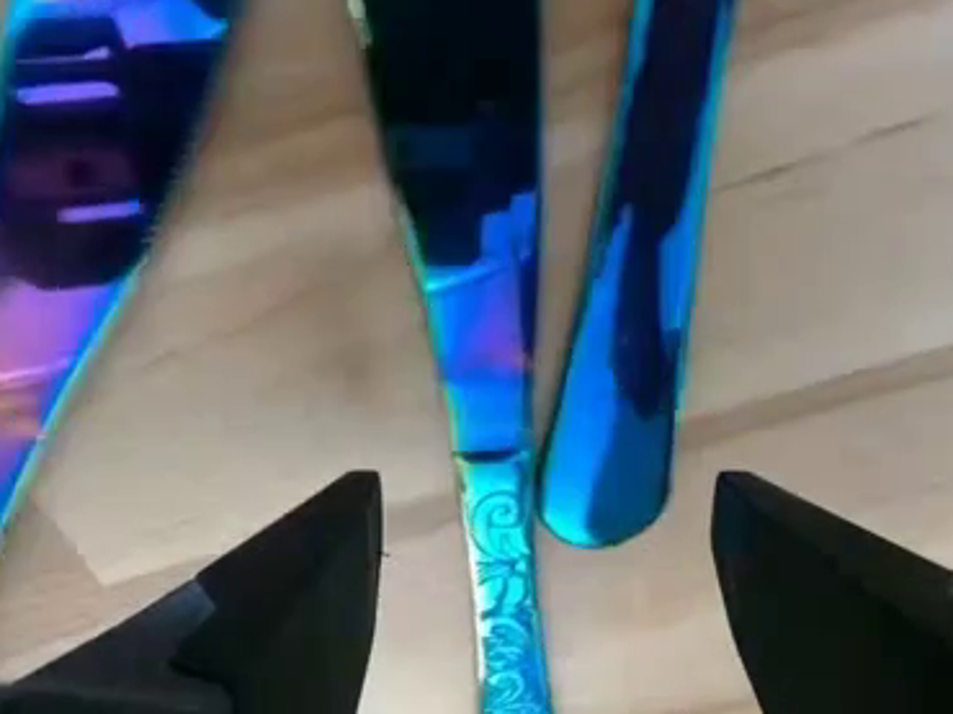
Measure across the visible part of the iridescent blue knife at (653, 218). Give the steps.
Real size ~ 1.3 cm
Edges: (599, 210), (698, 225)
Apparent size = sqrt((698 - 599)**2 + (225 - 210)**2) = 100 px
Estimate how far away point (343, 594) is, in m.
0.085
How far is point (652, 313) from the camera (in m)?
0.111
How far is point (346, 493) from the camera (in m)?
0.098
